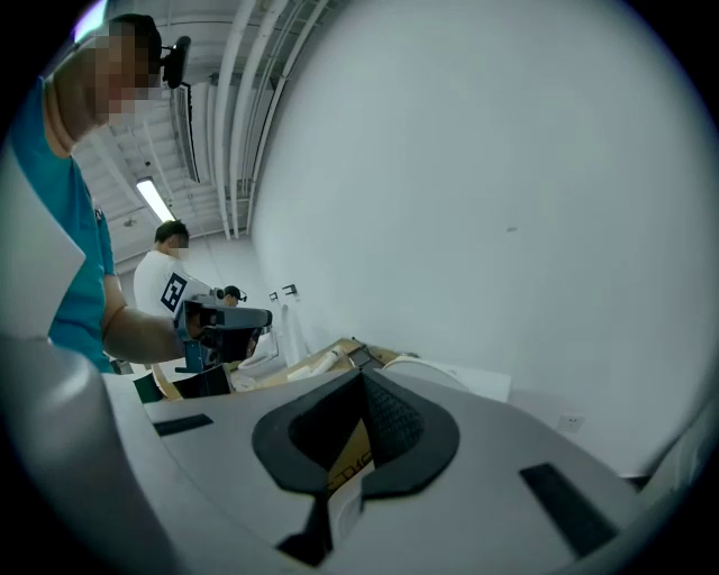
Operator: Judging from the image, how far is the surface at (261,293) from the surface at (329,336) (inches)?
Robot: Straight line: 105.7 in.
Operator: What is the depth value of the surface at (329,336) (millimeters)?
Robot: The camera is 1325 mm from the surface at (329,336).
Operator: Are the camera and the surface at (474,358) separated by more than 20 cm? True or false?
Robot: True.
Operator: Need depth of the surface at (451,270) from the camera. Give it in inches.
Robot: The depth is 18.3 in.
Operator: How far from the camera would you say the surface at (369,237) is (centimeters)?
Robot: 68.3 cm.
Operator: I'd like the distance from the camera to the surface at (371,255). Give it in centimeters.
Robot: Approximately 70.5 cm.
